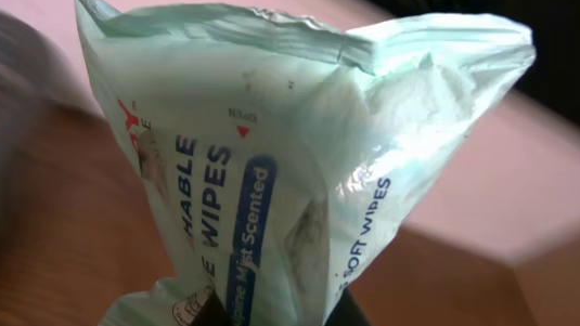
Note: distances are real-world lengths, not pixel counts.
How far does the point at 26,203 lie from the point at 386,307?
0.649 meters

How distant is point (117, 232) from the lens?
1.683 feet

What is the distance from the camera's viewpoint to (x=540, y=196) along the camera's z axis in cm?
81.7

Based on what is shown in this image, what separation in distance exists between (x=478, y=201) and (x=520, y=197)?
91 mm

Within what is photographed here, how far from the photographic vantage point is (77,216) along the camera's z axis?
0.496 m

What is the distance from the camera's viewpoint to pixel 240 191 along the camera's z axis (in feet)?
0.245

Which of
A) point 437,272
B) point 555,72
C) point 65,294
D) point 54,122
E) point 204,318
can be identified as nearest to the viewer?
point 204,318

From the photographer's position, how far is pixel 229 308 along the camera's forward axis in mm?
69

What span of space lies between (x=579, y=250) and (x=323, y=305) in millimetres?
1118

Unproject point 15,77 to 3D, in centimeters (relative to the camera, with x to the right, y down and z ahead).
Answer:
(-44.3, -13.8, 54.0)

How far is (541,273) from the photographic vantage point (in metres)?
0.956

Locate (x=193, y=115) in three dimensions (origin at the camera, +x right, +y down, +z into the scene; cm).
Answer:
(-2.3, -1.1, 8.1)

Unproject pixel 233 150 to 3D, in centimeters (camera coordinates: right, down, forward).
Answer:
(-1.3, -0.3, 7.7)

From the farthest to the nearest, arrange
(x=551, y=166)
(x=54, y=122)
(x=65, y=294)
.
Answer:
(x=551, y=166), (x=54, y=122), (x=65, y=294)

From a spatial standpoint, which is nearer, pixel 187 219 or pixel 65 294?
pixel 187 219

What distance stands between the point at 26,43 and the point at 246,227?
0.625 metres

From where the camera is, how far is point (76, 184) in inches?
20.44

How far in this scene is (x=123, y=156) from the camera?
58.9 cm

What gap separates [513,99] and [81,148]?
28.69 inches

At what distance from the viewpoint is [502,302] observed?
3.052 feet

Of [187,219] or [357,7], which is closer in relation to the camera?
[187,219]

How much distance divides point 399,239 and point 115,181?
0.637m

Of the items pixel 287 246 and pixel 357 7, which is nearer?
pixel 287 246
